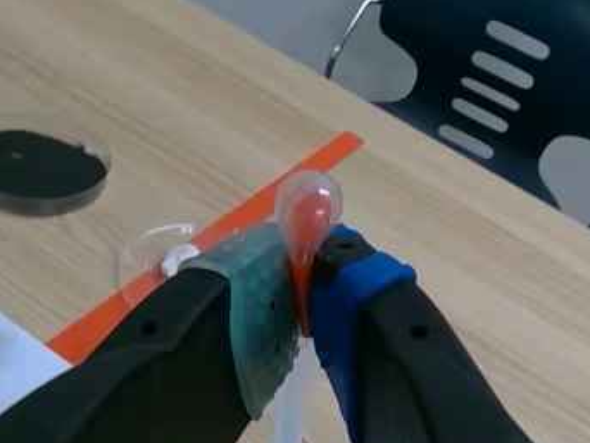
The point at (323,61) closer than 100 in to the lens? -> yes
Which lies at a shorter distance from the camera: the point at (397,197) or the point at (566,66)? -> the point at (397,197)
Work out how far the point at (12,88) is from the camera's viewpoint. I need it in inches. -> approximately 19.5 in
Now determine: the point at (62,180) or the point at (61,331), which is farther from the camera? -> the point at (62,180)
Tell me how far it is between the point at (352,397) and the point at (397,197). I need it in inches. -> approximately 16.6 in
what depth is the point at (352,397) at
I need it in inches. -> approximately 4.2 in
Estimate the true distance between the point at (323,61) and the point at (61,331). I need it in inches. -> approximately 43.8 in
